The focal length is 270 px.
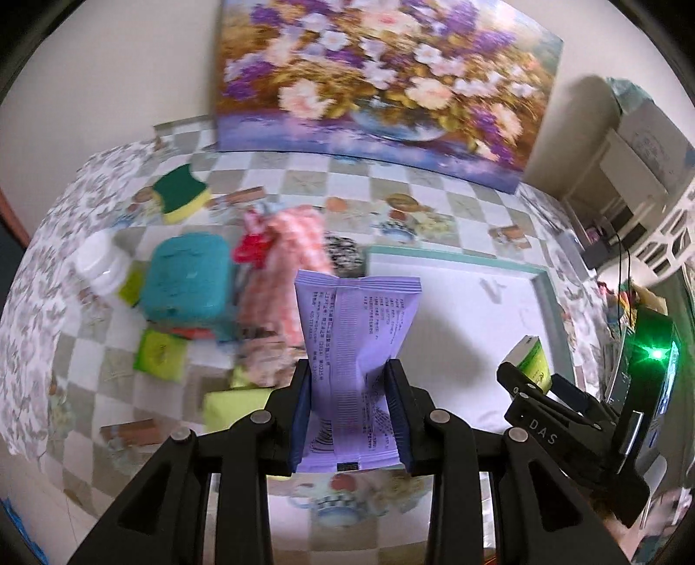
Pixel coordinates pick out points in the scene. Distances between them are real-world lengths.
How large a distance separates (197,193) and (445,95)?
1.370ft

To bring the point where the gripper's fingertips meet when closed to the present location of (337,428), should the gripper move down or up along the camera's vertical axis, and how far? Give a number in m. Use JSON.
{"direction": "down", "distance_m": 0.019}

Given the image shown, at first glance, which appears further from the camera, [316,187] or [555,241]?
[555,241]

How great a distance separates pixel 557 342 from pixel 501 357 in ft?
0.382

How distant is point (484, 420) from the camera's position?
24.9 centimetres

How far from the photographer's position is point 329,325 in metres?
0.108

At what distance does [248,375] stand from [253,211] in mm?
150

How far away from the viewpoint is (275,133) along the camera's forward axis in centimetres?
37.8

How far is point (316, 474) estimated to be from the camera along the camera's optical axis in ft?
0.690

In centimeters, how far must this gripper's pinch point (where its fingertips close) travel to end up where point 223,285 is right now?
12.8

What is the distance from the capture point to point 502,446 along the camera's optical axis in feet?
0.204

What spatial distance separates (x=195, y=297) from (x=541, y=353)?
297 millimetres

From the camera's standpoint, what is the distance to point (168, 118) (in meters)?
0.386

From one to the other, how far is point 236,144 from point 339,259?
31.8 centimetres

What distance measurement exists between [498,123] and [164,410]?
649mm

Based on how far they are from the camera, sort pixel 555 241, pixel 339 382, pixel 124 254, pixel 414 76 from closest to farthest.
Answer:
pixel 339 382 → pixel 124 254 → pixel 414 76 → pixel 555 241

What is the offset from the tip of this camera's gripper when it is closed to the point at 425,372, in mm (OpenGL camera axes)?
(84, -43, -137)

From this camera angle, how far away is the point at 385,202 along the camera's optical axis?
37.4 centimetres

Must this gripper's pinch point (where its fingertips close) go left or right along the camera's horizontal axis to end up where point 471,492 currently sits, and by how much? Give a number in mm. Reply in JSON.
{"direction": "right", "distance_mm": 29}

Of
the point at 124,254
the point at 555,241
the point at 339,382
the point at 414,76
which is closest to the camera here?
the point at 339,382

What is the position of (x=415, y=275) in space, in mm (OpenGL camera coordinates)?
(84, 29, -319)

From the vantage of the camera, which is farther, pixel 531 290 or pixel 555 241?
pixel 555 241

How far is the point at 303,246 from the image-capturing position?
22.3 centimetres

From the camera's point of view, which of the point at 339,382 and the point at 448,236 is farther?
the point at 448,236

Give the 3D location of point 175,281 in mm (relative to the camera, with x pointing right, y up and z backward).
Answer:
(-139, 14, -185)

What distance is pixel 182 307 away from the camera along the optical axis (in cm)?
17.9

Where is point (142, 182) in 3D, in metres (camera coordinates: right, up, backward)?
(-0.371, 0.212, -0.345)
